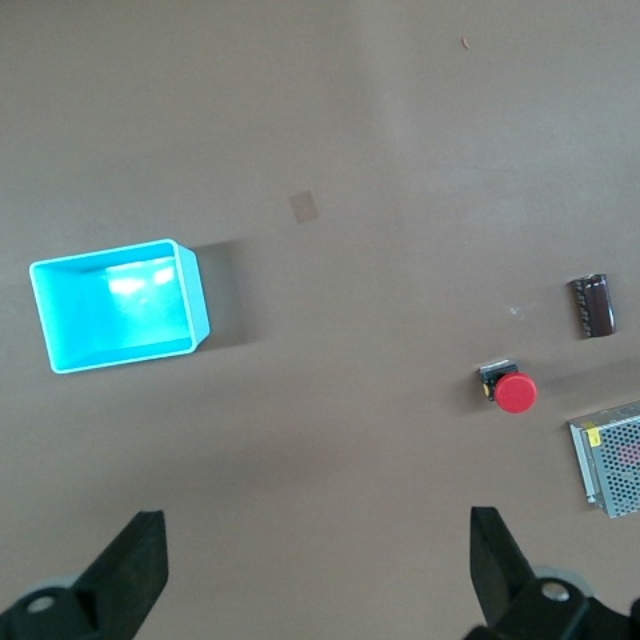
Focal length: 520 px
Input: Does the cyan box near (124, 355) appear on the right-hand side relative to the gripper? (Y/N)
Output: N
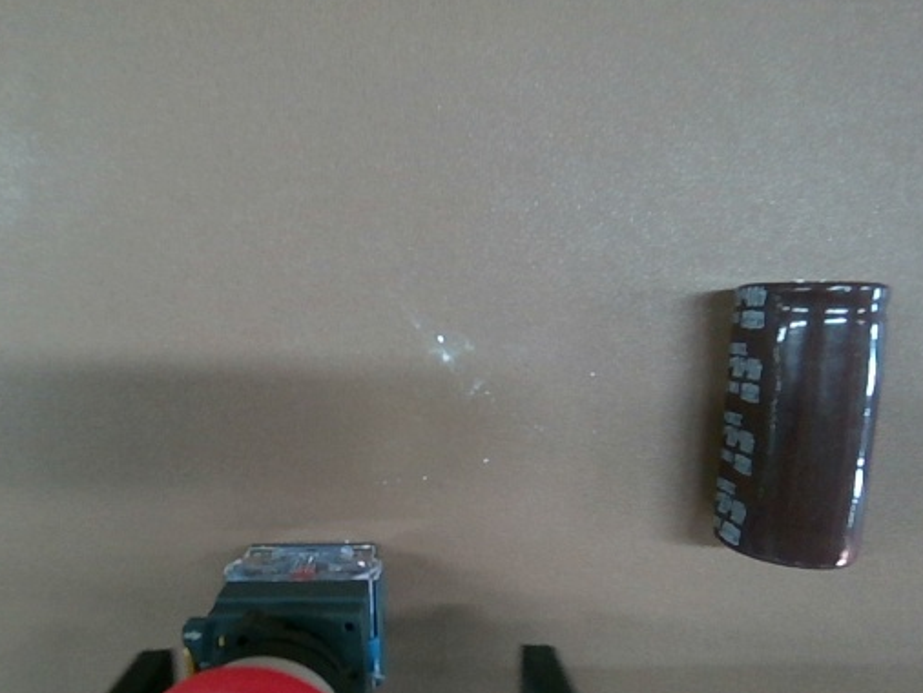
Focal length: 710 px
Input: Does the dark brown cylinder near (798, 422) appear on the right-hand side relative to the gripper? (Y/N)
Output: Y
